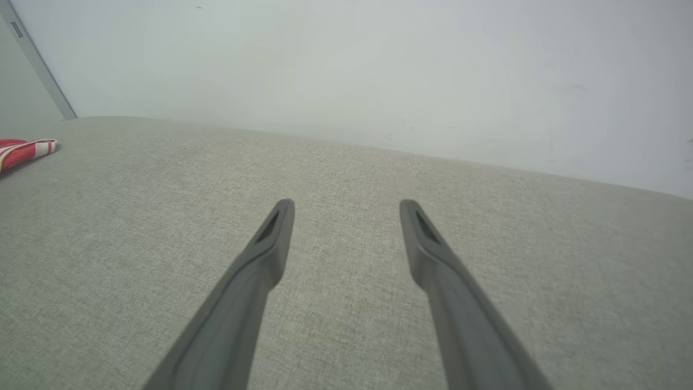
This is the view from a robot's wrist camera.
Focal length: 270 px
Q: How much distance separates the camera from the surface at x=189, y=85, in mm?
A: 583 mm.
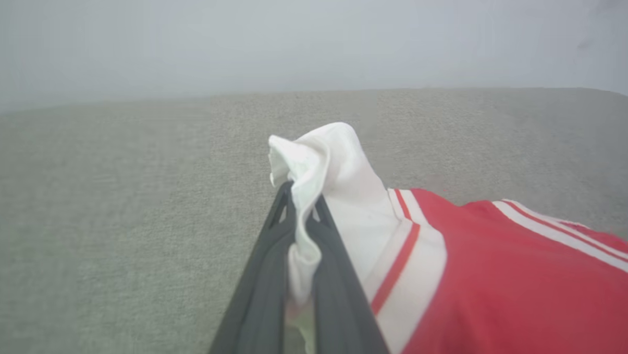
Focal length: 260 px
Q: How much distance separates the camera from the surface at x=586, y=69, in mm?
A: 559 mm.
